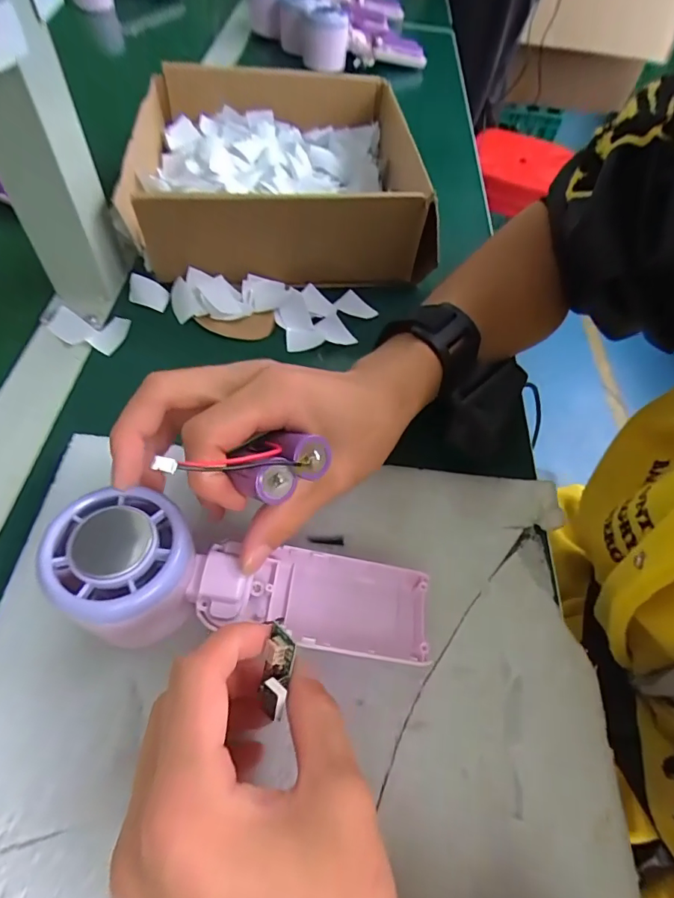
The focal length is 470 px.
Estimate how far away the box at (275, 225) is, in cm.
39.9
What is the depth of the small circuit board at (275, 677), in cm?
17.9
